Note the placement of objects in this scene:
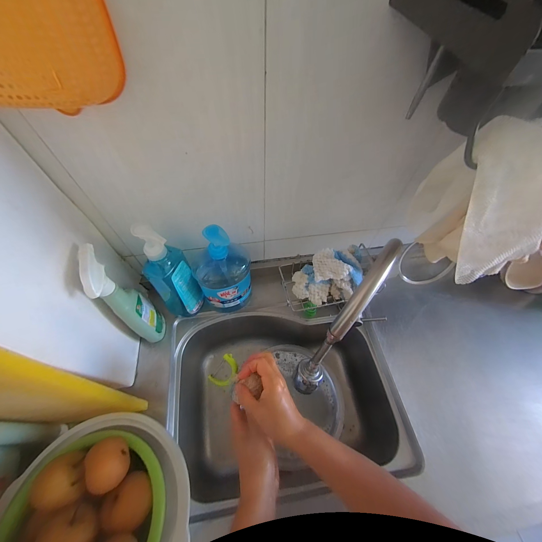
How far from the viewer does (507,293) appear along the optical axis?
63.0 centimetres

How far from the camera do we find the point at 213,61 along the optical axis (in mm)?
275

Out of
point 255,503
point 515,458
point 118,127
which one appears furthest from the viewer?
point 515,458

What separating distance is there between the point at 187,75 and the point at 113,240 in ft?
1.151

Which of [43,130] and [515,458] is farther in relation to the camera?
[515,458]

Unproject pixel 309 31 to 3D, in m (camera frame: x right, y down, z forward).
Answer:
(0.045, -0.279, 0.275)

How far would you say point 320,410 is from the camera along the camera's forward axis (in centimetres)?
61.3

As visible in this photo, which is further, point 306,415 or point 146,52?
point 306,415

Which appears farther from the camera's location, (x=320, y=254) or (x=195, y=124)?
(x=320, y=254)

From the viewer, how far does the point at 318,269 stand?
462 millimetres

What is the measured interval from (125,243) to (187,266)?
0.477 feet

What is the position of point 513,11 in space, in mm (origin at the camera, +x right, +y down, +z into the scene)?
(154, -165, 151)

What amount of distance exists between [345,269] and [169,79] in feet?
1.265

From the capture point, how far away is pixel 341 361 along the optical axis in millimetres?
734

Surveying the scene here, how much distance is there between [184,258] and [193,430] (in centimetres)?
46.0

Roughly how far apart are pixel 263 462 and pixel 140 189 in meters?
0.458

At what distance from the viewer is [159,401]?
1.668 feet

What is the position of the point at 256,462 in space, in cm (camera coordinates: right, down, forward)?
(-1.9, 25.2, 31.1)

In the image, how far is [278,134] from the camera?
1.192 ft

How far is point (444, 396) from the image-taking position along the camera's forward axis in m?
0.533

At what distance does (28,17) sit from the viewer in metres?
0.182

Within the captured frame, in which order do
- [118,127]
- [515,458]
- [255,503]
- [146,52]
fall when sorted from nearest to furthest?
[146,52]
[255,503]
[118,127]
[515,458]

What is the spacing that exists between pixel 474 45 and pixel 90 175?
48.7cm
